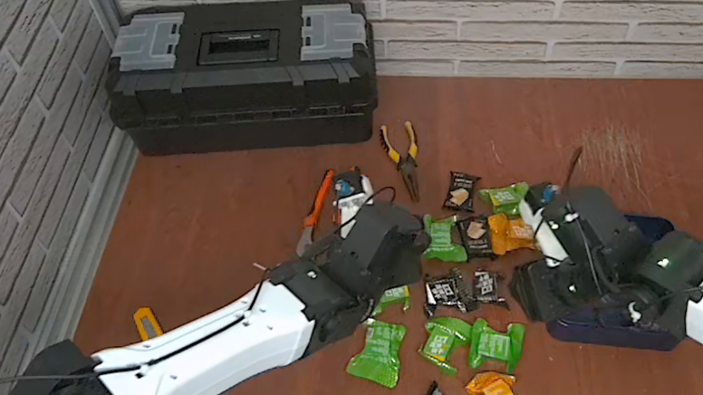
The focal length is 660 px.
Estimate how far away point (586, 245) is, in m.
0.632
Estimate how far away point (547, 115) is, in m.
1.184
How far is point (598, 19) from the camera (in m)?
1.163
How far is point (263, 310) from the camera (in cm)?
56.2
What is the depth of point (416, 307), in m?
0.938
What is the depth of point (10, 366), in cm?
89.4
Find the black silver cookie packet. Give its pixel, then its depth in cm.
(437, 293), 93.6 cm
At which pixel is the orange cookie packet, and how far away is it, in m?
(499, 392), 0.855 m
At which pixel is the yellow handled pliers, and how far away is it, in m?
(414, 146), 1.116 m
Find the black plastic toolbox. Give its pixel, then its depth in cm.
(224, 75), 99.4 cm
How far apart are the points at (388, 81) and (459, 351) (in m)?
0.543
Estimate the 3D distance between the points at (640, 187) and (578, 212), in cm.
51.1
